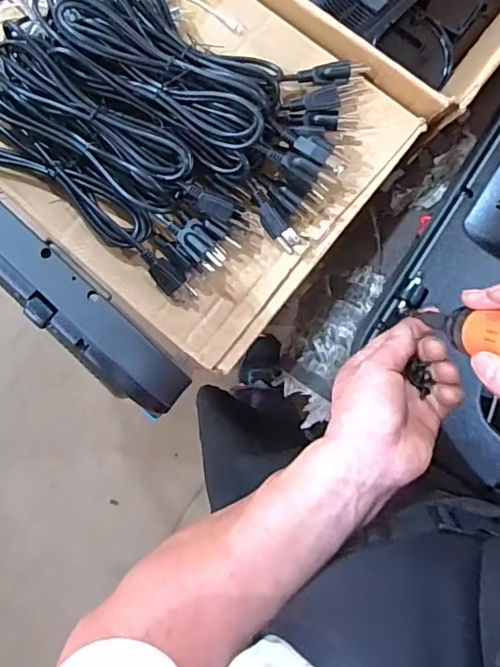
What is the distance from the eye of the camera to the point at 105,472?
1.488 metres

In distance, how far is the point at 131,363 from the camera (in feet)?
1.289

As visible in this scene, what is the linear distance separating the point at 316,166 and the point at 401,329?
0.564 feet

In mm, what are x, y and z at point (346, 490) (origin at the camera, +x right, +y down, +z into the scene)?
(68, 110, 438)

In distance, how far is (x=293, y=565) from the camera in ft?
1.433

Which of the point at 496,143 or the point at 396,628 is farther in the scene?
the point at 496,143

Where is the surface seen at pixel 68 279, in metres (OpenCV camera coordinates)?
(-0.141, -0.043, 0.371)

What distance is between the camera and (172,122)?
46.9cm

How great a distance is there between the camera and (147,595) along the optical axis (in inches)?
16.80

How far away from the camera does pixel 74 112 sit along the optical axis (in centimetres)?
45.4

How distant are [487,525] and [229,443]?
34.8 cm

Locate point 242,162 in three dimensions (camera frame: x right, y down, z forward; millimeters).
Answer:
(-8, -172, 478)

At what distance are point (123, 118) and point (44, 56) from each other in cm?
10.0

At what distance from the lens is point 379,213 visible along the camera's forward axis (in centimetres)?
58.5

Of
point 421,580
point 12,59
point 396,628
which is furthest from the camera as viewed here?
point 12,59

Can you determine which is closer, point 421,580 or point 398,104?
point 421,580

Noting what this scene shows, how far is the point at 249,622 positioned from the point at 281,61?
50.2 centimetres

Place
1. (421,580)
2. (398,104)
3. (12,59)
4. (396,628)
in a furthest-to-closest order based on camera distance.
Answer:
(398,104) → (12,59) → (421,580) → (396,628)

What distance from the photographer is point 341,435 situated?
446 mm

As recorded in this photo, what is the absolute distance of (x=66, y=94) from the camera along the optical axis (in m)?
0.447

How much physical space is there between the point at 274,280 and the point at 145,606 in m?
0.291

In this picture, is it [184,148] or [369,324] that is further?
[369,324]

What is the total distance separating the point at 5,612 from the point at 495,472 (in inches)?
56.56
